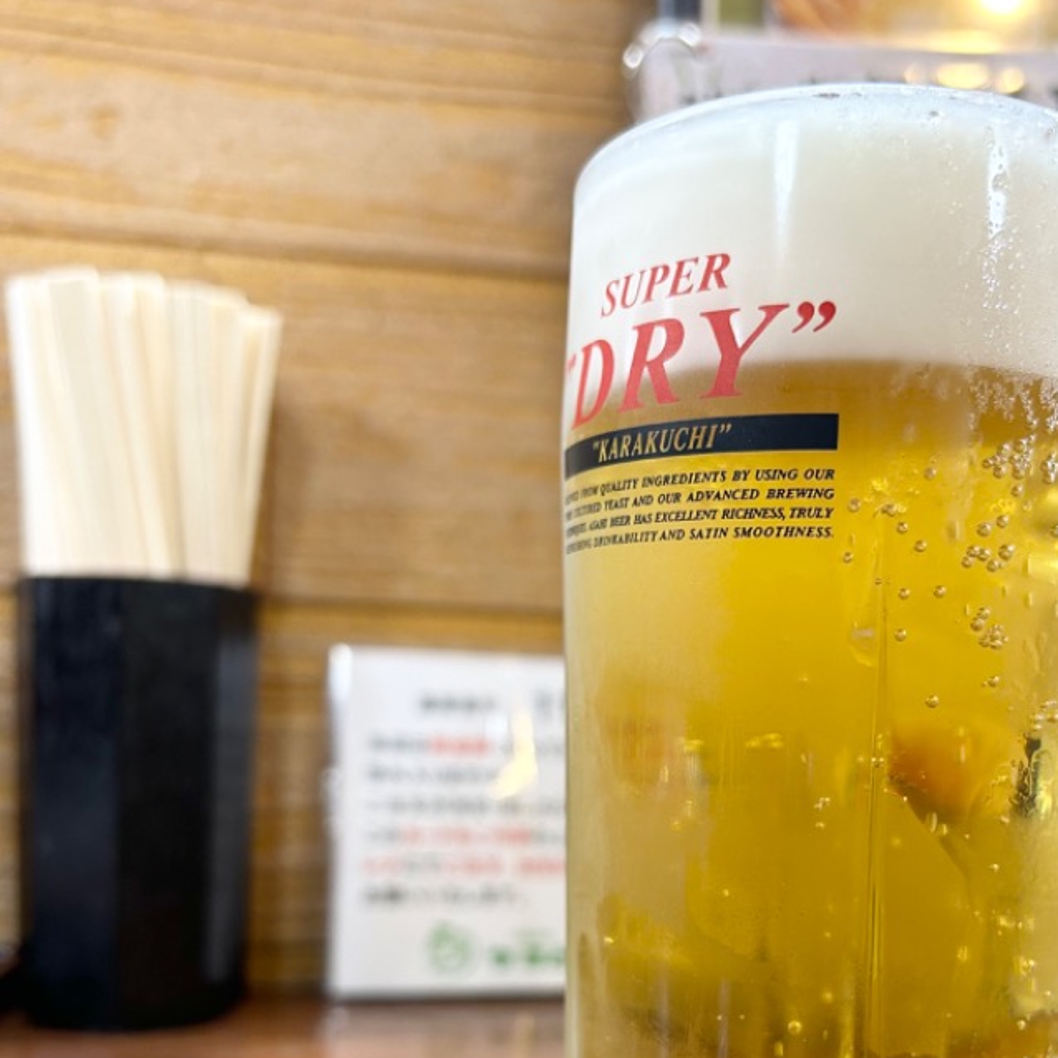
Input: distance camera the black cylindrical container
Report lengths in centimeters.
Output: 46.2 cm
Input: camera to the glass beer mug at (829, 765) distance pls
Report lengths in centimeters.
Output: 22.8 cm
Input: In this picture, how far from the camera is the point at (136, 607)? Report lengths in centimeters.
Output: 46.1 cm
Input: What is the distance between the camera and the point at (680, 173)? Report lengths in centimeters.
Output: 23.4 cm
